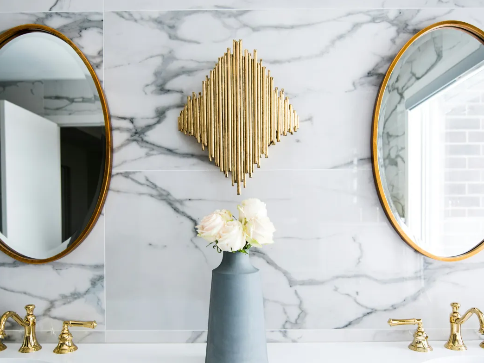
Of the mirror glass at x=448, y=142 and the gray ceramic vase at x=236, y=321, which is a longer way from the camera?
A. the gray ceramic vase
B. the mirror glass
B
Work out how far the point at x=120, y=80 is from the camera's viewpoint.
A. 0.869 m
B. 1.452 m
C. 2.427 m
B
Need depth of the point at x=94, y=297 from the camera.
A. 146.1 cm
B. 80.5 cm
A
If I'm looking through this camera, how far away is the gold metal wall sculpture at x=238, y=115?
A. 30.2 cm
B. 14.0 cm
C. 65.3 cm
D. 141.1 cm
D
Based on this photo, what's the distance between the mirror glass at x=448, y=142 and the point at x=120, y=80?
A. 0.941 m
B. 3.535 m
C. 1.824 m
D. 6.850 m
A
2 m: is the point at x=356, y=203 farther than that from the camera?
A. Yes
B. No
B
